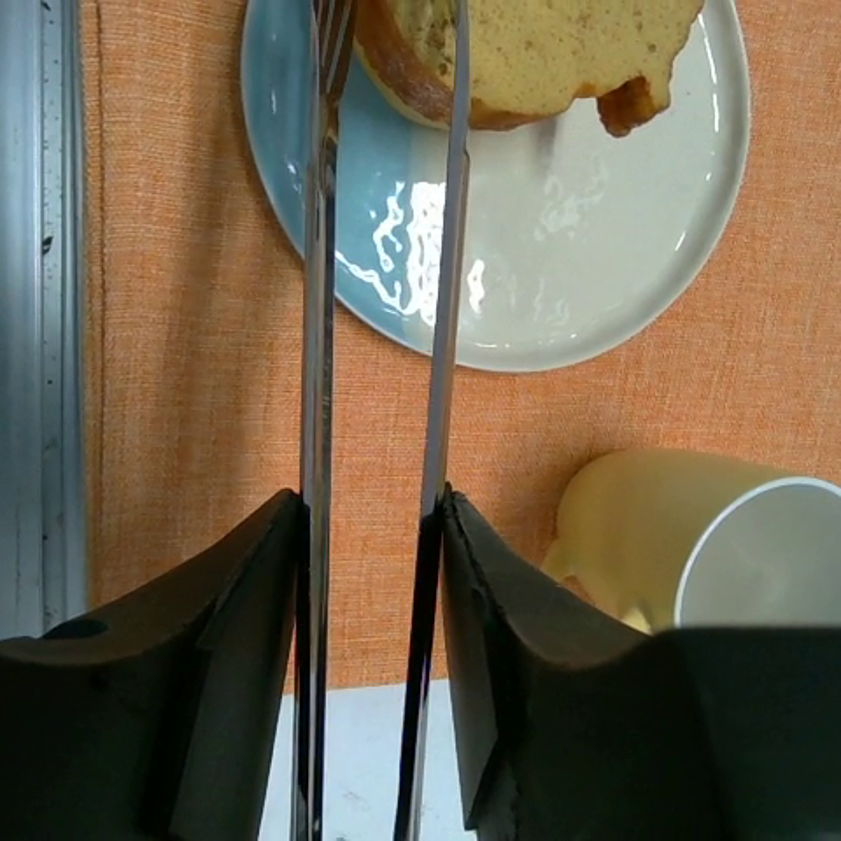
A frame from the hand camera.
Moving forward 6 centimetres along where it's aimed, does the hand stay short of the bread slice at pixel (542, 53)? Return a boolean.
True
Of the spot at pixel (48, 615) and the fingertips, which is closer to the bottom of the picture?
The spot at pixel (48, 615)
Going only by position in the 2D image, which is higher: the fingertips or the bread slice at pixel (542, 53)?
The bread slice at pixel (542, 53)
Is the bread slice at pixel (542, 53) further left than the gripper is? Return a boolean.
False
